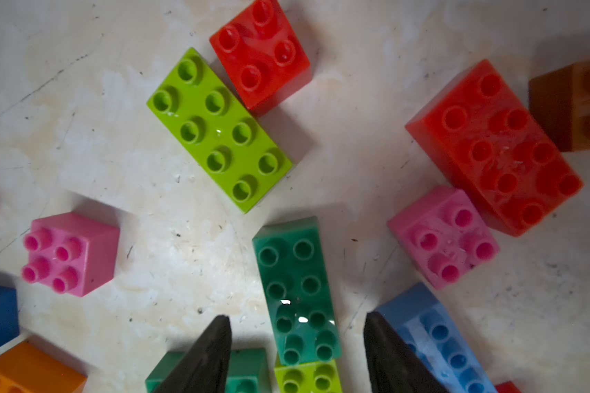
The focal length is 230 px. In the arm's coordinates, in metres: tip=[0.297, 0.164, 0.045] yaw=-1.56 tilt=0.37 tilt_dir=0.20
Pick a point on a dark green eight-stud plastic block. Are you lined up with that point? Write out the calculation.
Dark green eight-stud plastic block: at (295, 272)
Going straight down, the gripper lands at: (297, 317)
Gap right in the picture ≈ -0.001 m
Gap up in the picture ≈ 0.021 m
Picture right, in the arm's axes = (cos(yaw), sin(yaw)) = (cos(-1.56), sin(-1.56)) = (0.011, -1.000)
Picture up, in the arm's axes = (-sin(yaw), cos(yaw)) = (1.000, 0.011)
Move = gap right × picture right + gap up × picture up = -0.001 × (0.011, -1.000) + 0.021 × (1.000, 0.011) = (0.021, 0.001) m
Target = tip + move = (0.297, 0.164) + (0.021, 0.001) = (0.318, 0.165) m
Length of the move = √(0.021² + 0.001²) = 0.021 m
Lined up (within 0.02 m)? 0.021 ≥ 0.02, so no
